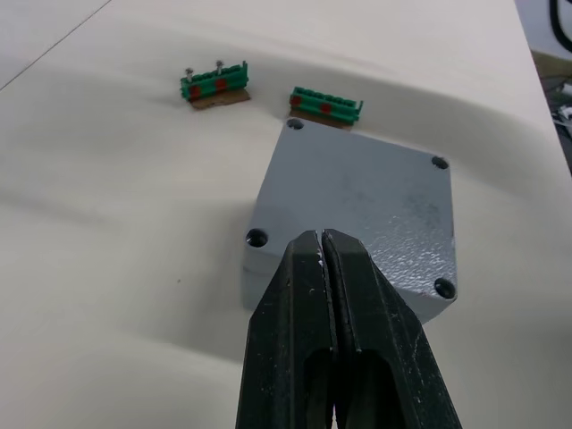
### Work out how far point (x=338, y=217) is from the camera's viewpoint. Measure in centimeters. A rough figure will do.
Roughly 13 centimeters.

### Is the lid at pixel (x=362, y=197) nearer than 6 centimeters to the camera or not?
no

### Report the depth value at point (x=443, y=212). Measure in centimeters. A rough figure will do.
Its depth is about 14 centimeters.

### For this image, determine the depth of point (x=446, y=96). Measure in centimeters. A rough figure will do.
It's 28 centimeters away.

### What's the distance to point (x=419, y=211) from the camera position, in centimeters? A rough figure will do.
Depth: 14 centimeters.

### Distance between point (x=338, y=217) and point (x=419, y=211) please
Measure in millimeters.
About 34 millimeters.

